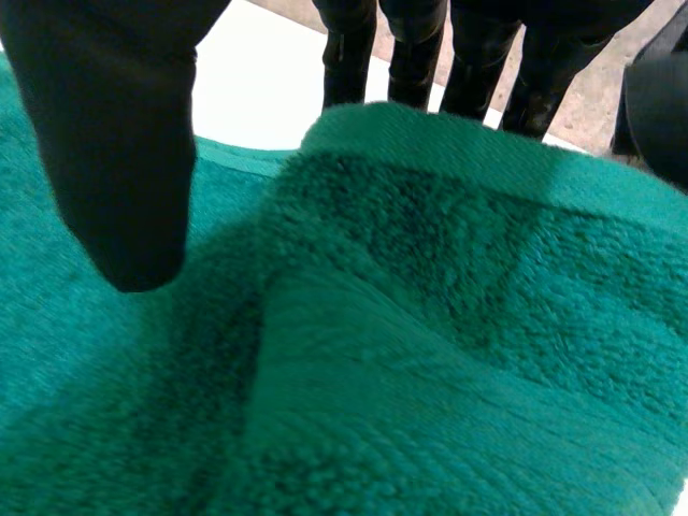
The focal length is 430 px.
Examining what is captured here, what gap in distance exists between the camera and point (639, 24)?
0.470m

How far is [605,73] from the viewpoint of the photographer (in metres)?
0.501

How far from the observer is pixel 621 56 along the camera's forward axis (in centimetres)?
48.8

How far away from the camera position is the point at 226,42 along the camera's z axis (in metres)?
0.372

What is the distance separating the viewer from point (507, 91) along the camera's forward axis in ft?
1.780

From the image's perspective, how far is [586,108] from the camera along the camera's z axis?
52.4 cm
